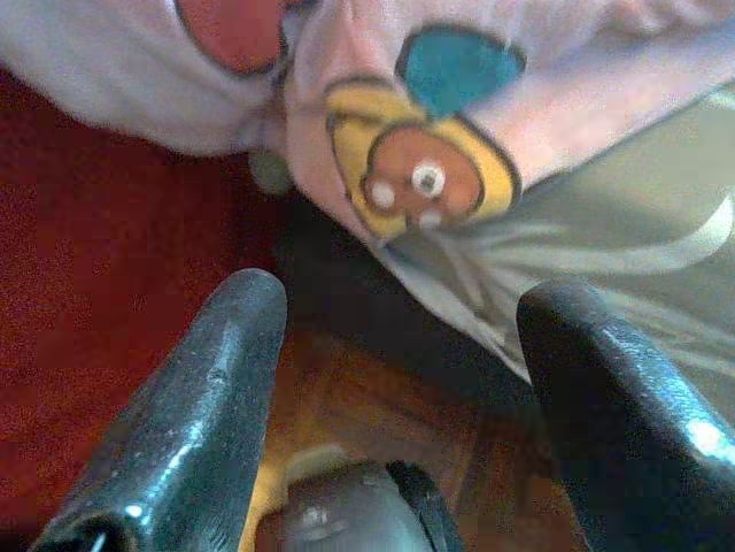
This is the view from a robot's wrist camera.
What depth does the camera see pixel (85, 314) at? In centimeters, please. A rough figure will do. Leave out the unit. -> 29
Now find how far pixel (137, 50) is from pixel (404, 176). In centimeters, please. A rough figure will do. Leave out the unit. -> 11
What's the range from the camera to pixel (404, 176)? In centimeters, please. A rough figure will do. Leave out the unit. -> 19
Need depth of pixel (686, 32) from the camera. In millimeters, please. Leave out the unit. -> 169
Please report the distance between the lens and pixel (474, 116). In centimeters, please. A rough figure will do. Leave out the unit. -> 18
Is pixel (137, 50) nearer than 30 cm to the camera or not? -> yes
